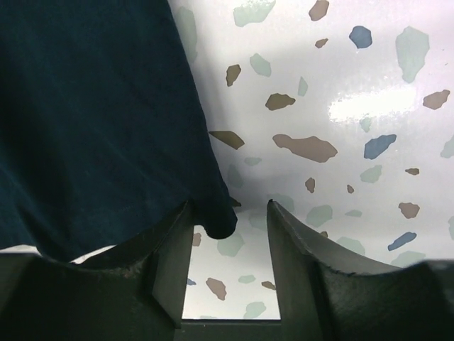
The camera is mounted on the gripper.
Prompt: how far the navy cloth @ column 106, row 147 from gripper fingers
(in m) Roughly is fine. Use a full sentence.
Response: The Euclidean distance from the gripper fingertips to the navy cloth is 0.07m.

